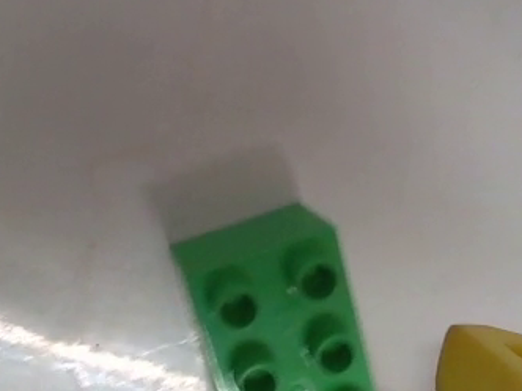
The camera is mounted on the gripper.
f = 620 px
How far ahead of your fingertips is the green brick at (266, 280), counting only the way the gripper faces (mm)? Tell me briefly.
Roughly 26 millimeters.
How far is the green brick at (266, 280) laterally from where the fingertips are (mm)? Tell me briefly.
Around 15 millimeters right.
